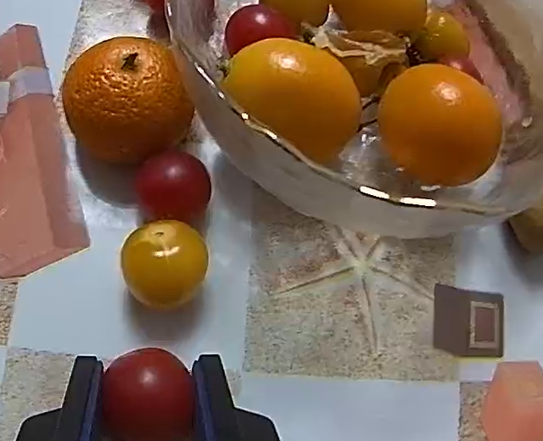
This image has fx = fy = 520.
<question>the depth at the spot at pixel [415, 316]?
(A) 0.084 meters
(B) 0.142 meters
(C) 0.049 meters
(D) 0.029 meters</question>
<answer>B</answer>
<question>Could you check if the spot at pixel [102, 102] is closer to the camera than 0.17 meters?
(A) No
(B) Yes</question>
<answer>B</answer>
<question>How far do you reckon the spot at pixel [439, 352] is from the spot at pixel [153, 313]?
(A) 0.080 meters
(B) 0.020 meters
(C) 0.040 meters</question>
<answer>A</answer>
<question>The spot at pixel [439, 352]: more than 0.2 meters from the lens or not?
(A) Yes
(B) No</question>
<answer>B</answer>
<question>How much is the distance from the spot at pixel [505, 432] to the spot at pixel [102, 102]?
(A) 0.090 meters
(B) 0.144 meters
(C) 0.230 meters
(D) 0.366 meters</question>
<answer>B</answer>
